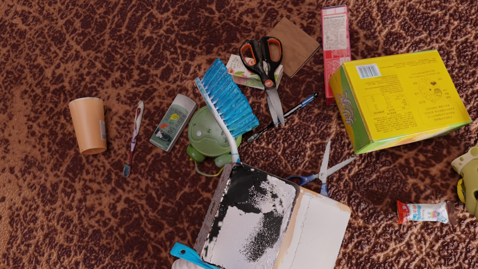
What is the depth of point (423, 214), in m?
0.616
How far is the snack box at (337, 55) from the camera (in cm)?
72.5
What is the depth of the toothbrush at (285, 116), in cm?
74.1
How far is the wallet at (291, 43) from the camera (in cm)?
77.8
